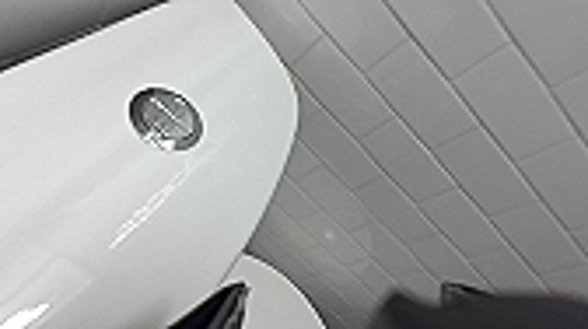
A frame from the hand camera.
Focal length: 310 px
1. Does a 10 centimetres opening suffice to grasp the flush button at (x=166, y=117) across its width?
yes
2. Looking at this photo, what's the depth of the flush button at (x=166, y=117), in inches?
Close to 10.0 inches.
